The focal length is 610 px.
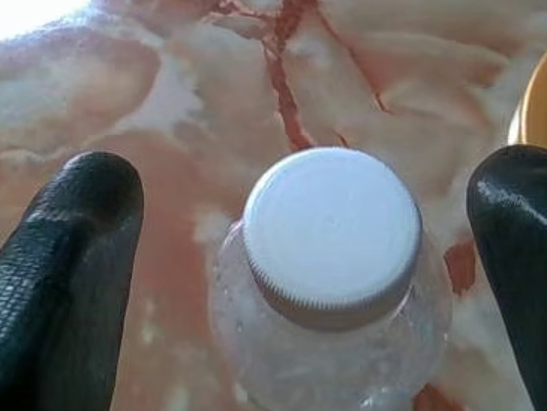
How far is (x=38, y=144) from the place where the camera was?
27.7 centimetres

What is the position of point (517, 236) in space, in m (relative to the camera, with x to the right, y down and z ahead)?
(0.037, 0.005, 0.092)

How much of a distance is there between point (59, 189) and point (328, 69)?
0.211 meters

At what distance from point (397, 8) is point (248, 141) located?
0.106 m

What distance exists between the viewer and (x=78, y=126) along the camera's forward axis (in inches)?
11.01

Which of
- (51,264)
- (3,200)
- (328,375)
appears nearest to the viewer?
(51,264)

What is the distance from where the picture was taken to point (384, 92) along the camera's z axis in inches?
10.91

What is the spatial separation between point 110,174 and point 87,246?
0.99 inches

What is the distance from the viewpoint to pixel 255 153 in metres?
0.268

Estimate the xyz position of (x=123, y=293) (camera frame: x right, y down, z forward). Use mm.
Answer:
(-25, 14, 101)

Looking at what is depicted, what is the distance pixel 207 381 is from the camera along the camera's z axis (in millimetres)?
227

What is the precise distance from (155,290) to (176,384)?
0.038m

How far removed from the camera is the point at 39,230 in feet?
0.252

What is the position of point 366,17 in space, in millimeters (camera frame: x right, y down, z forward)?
(47, -94, 297)

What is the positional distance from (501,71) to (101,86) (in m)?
0.190

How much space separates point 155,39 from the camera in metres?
0.299

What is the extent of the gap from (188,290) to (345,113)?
105 millimetres

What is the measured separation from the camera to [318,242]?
9.9 centimetres

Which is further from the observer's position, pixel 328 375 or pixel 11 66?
pixel 11 66

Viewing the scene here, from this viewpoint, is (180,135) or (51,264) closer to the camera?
(51,264)

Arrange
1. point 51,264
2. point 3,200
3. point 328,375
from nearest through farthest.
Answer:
point 51,264
point 328,375
point 3,200

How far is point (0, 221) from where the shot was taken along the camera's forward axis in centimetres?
26.1
